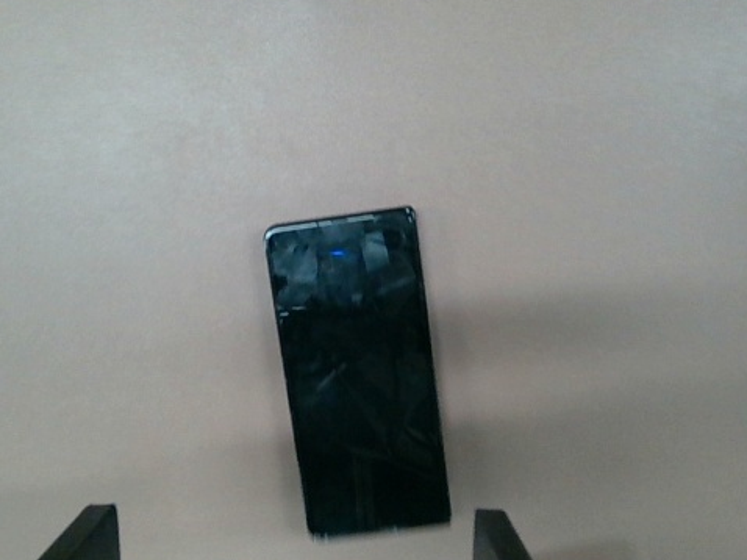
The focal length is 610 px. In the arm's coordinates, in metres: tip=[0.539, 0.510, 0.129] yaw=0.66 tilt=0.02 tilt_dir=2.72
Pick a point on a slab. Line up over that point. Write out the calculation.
Slab: pixel (357, 371)
Going straight down, the gripper lands at: (318, 404)
Gap right in the picture: about 0.019 m
Gap up in the picture: about 0.016 m
Picture right, in the arm's axes = (cos(yaw), sin(yaw)) = (cos(0.66), sin(0.66)) = (0.790, 0.613)
Picture up, in the arm's axes = (-sin(yaw), cos(yaw)) = (-0.613, 0.790)
Move = gap right * picture right + gap up * picture up = 0.019 * (0.790, 0.613) + 0.016 * (-0.613, 0.790) = (0.005, 0.024) m
Target = tip + move = (0.539, 0.510) + (0.005, 0.024) = (0.544, 0.534) m
Distance to move = sqrt(0.005^2 + 0.024^2) = 0.025 m
Lined up before the move (within 0.02 m)? 0.025 >= 0.02, so no
